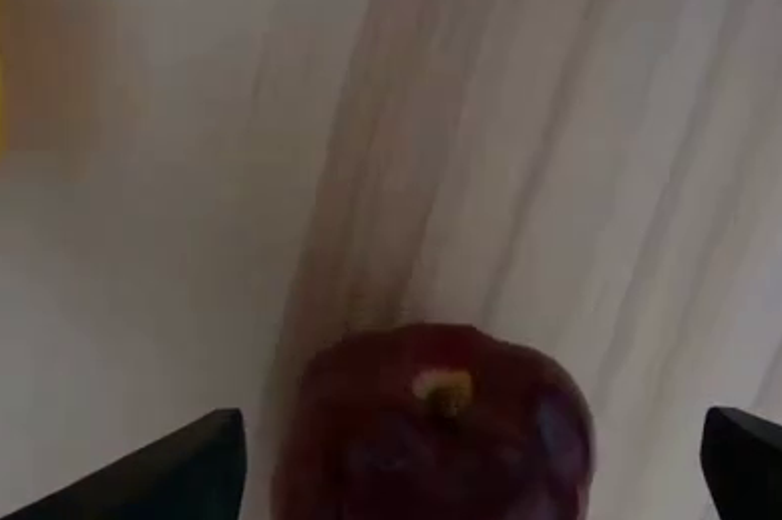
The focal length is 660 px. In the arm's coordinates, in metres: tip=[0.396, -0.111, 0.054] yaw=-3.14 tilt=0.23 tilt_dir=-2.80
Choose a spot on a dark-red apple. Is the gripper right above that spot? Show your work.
Dark-red apple: at (433, 490)
Where the gripper would land: (458, 398)
Offset right in the image: about -0.006 m
Offset up in the image: about -0.014 m
Image right, in the arm's axes = (cos(yaw), sin(yaw)) = (cos(-3.14), sin(-3.14)) = (-1.000, -0.002)
Image up, in the arm's axes = (-sin(yaw), cos(yaw)) = (0.002, -1.000)
Move = offset right * image right + offset up * image up = -0.006 * (-1.000, -0.002) + (-0.014) * (0.002, -1.000) = (0.006, 0.014) m
Goal = tip + move = (0.396, -0.111) + (0.006, 0.014) = (0.402, -0.097) m
Length of the move = sqrt(0.006^2 + 0.014^2) = 0.015 m
Lined up (within 0.02 m)? 0.015 < 0.02, so yes
